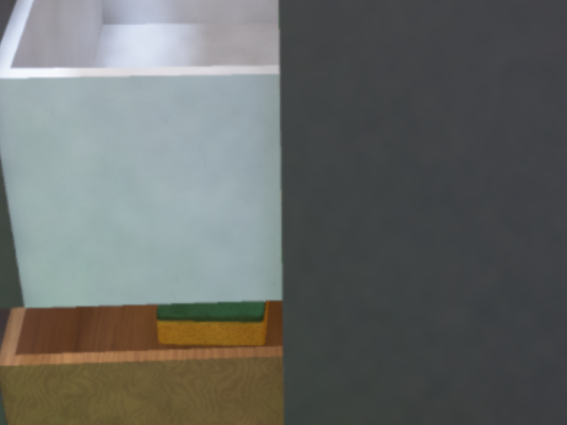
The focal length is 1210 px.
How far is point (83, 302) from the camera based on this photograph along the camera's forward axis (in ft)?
2.04

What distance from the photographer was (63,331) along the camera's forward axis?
2.639 ft

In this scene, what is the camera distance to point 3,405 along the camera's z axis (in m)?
0.66

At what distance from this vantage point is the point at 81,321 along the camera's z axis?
874mm

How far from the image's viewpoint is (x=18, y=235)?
0.60 meters

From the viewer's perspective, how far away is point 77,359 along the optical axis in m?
0.65

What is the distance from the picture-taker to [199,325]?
2.750 ft

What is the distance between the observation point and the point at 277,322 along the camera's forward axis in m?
0.87
